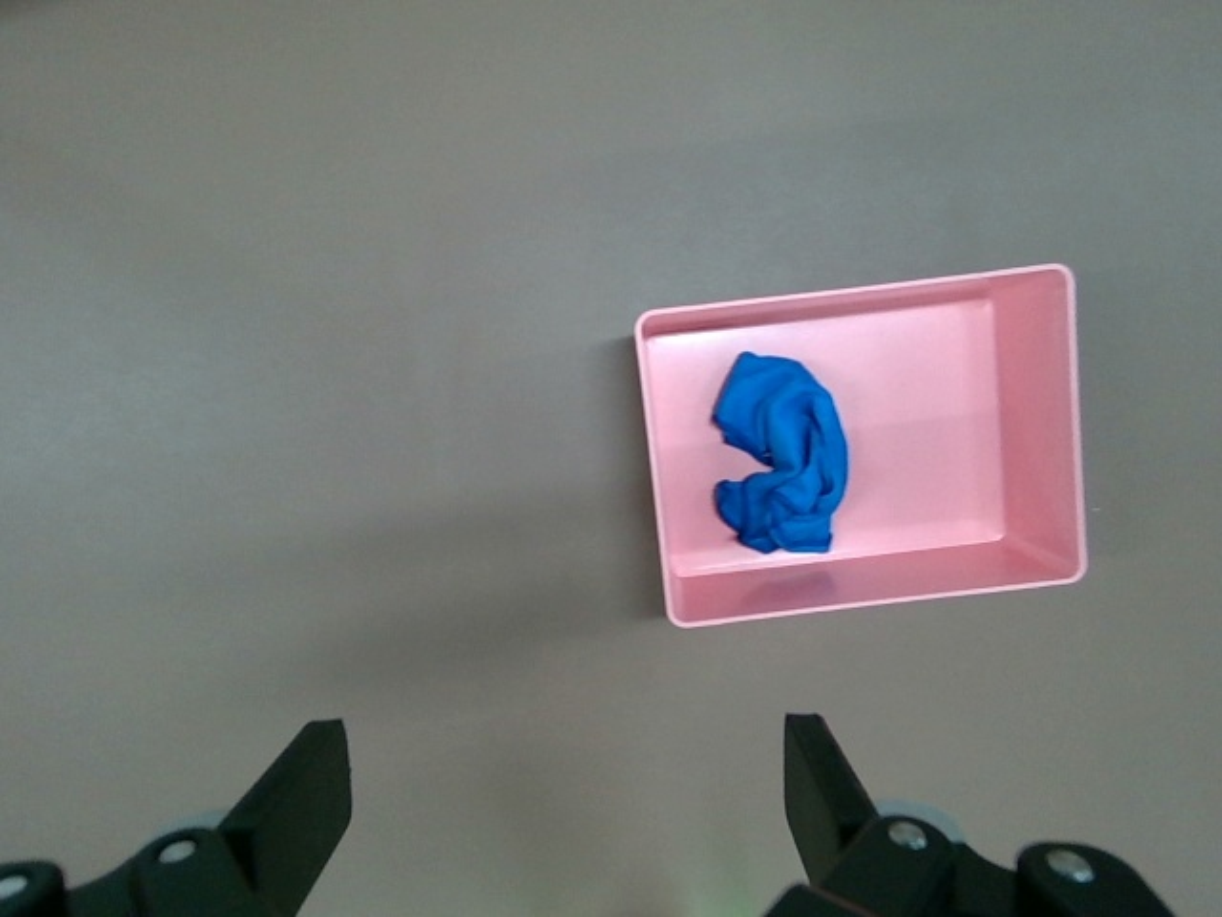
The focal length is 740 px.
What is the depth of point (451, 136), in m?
0.614
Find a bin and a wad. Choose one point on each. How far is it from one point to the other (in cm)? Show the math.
Bin: at (1039, 438), depth ~ 59.0 cm
Wad: at (781, 453), depth ~ 60.3 cm
Offset in the image plane ~ 20.6 cm
Depth offset = 60.3 - 59.0 = 1.3 cm
Distance = sqrt(offset in the image plane**2 + depth offset**2) = sqrt(20.6**2 + 1.3**2) = 20.6 cm
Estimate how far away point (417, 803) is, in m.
0.693
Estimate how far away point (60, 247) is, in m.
0.631
